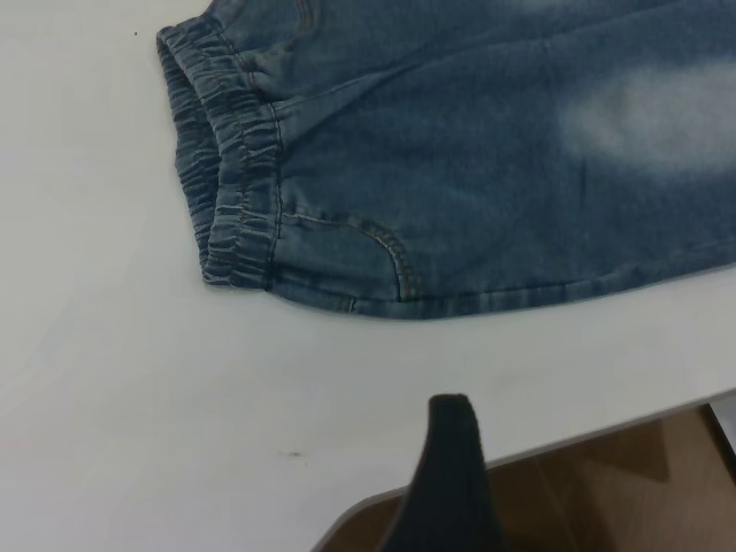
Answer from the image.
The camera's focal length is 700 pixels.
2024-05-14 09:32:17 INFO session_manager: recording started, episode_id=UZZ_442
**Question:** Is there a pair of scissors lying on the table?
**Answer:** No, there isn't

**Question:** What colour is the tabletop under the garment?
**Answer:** White

**Question:** If you stretched a string from the surface at (217, 79) straight to the waistband at (230, 184), how long would it be (cm)?
**Answer:** 7.9

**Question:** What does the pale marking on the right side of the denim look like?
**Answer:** A faded, whitish patch

**Question:** Which one is deeper in the image, the surface at (534, 193) or the surface at (79, 33)?
**Answer:** surface at (79, 33)

**Question:** Range to the waistband at (230, 184) (cm)?
**Answer:** 42.0

**Question:** How far from the camera would you say the surface at (420, 298) is (cm)?
**Answer:** 40.4

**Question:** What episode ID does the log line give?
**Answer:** The episode ID is UZZ_442.

